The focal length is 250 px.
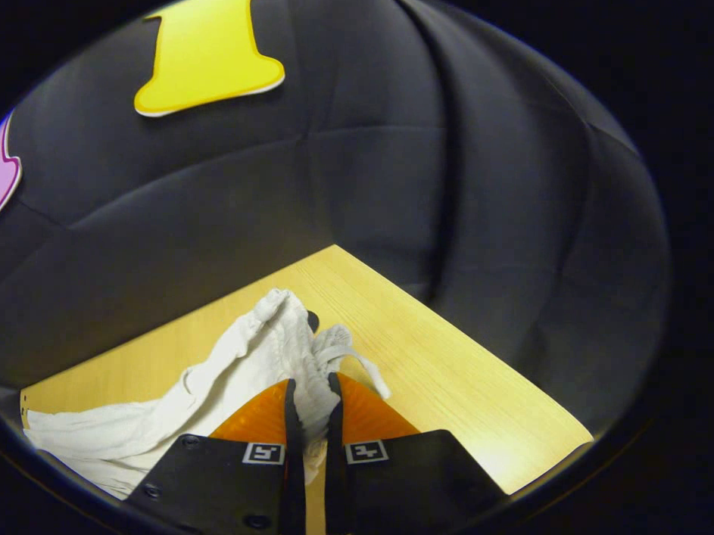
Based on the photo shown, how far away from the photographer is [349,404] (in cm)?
9.0

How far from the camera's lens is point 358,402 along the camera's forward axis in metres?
0.092

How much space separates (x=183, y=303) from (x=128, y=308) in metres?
0.099

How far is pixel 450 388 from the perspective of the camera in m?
0.214

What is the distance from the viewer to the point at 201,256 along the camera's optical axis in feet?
0.932

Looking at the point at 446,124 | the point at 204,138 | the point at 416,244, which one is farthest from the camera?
the point at 416,244

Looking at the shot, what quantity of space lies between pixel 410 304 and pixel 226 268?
0.926ft

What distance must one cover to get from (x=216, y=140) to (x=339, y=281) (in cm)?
30.6

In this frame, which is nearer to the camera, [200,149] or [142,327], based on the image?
[200,149]

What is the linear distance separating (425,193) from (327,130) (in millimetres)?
279

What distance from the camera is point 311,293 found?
38.8 cm

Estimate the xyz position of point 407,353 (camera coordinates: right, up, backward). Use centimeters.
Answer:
(6.3, -11.3, -26.6)

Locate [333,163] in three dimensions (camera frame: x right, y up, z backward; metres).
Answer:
(-0.027, 0.167, -0.316)

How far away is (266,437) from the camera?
0.188 ft

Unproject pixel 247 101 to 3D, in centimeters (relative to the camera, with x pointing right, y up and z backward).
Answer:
(-10.9, 21.4, -19.0)

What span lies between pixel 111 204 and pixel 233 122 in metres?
0.177

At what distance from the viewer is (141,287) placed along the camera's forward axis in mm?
241

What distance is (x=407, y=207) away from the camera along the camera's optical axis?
48.1 cm

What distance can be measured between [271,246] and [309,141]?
188 millimetres

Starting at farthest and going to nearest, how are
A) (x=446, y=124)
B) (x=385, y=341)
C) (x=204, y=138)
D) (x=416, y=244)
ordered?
(x=416, y=244) → (x=446, y=124) → (x=385, y=341) → (x=204, y=138)

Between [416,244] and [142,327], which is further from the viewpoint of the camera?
[416,244]

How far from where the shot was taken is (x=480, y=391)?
20.3 cm
